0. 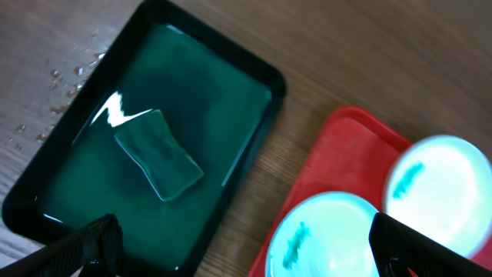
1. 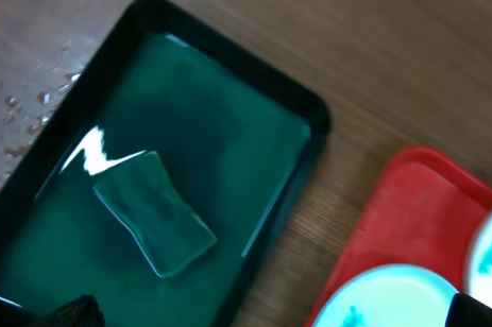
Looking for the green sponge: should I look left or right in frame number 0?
left
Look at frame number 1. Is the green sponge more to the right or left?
left
